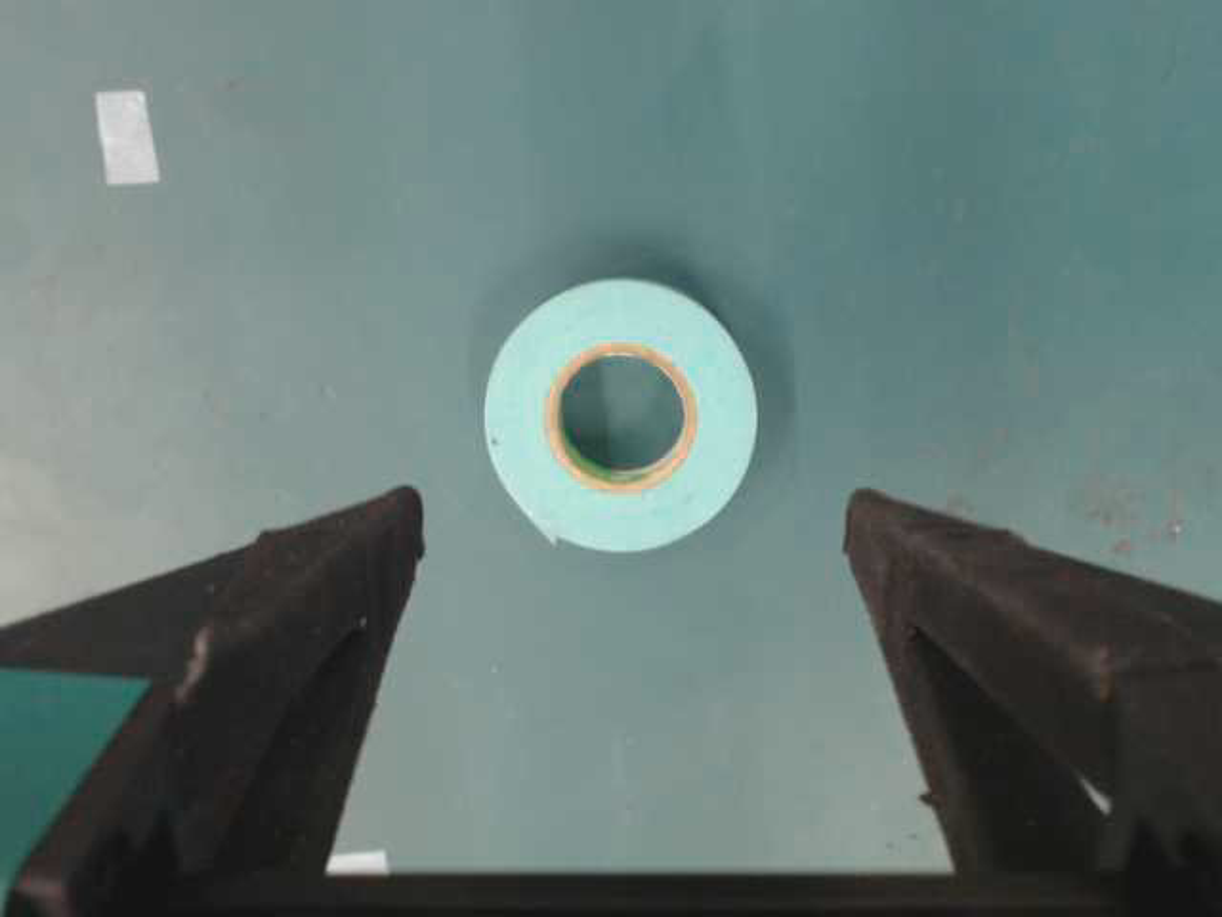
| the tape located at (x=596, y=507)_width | 5 centimeters. |
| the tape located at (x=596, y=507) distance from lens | 24 centimeters. |
